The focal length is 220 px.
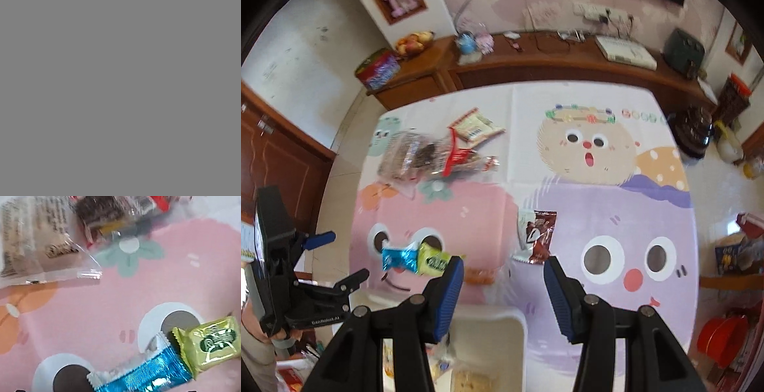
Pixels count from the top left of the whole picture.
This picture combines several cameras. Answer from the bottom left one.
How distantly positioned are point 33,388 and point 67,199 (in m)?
0.188

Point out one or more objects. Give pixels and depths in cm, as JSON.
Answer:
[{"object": "green snack packet", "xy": [213, 343], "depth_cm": 18.0}, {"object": "blue foil snack", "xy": [140, 385], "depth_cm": 16.5}]

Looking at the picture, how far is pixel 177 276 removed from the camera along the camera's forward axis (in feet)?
0.713

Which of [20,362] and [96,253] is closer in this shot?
[20,362]

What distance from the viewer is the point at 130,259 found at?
22.4cm

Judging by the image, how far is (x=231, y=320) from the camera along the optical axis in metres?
0.186

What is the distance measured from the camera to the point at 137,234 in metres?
0.233

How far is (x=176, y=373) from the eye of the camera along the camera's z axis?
172 mm

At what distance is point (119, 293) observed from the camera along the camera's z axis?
0.697ft

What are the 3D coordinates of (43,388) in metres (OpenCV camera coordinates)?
(-0.072, 0.086, 0.186)

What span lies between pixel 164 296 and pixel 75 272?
0.286 feet

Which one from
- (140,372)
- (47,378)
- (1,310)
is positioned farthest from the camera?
(1,310)

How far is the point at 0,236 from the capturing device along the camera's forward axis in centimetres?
24.2

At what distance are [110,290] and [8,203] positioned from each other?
0.143 meters

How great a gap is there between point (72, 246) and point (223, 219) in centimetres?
18.1

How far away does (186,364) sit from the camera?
0.178m

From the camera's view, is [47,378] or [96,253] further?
[96,253]

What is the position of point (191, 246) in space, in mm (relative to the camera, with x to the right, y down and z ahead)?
(76, -53, 228)
